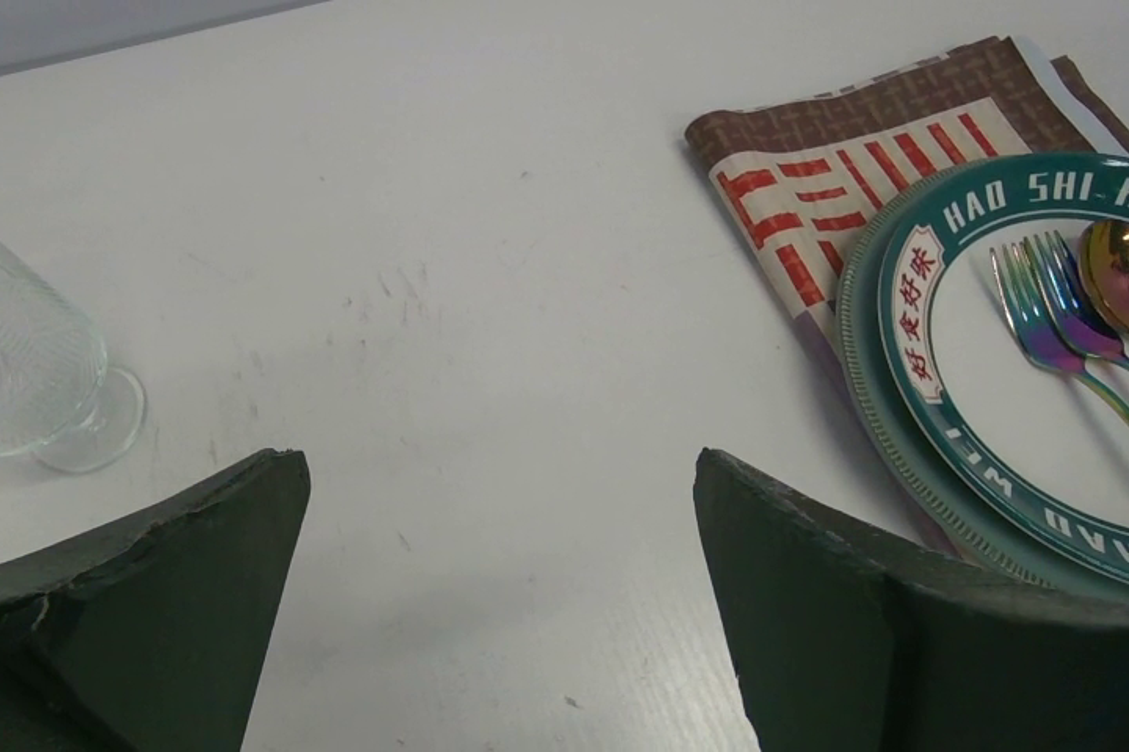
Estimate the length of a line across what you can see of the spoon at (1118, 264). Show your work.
Actual size: about 4.6 cm
Endpoints: (1118, 221), (1118, 329)
Size in the image = 329 - 221 = 108 px
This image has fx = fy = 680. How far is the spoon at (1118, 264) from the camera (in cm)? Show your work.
Depth = focal length * actual size / size in the image = 680 * 4.6 / 108 = 29.0 cm
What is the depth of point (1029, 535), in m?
0.238
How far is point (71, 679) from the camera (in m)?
0.071
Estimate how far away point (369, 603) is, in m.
0.274
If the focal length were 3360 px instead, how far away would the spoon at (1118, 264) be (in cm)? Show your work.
Depth = focal length * actual size / size in the image = 3360 * 4.6 / 108 = 143.1 cm
